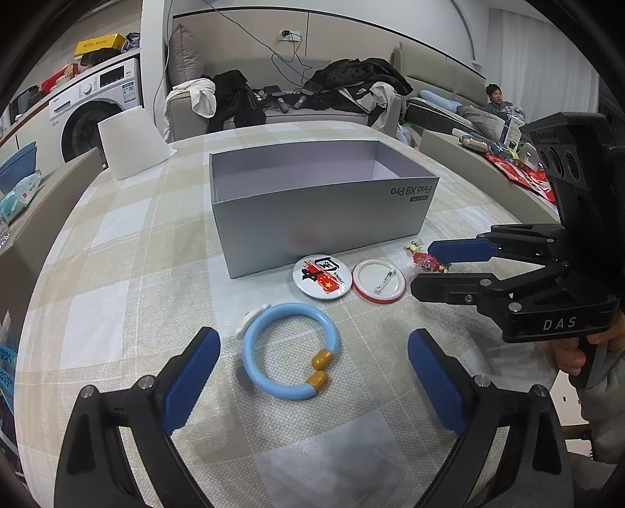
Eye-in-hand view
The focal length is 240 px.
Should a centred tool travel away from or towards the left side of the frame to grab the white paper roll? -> towards
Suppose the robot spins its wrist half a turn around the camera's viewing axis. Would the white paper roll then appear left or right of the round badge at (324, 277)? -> right
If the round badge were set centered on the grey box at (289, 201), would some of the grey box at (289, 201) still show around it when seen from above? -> yes
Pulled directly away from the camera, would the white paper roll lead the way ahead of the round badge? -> yes
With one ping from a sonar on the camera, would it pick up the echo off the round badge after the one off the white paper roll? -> no
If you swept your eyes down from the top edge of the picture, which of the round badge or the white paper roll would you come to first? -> the white paper roll
